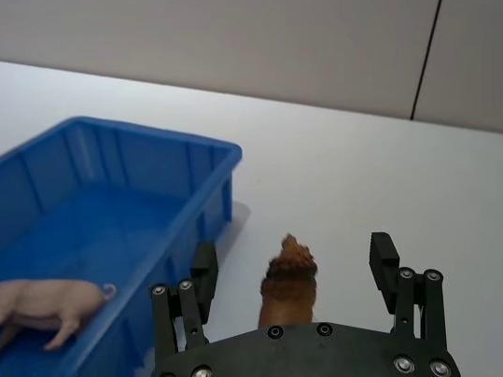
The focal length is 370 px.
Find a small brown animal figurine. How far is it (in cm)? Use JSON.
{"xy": [286, 294], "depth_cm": 20.6}
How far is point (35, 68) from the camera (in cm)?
64.4
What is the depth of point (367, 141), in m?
0.483
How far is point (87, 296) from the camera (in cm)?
23.1
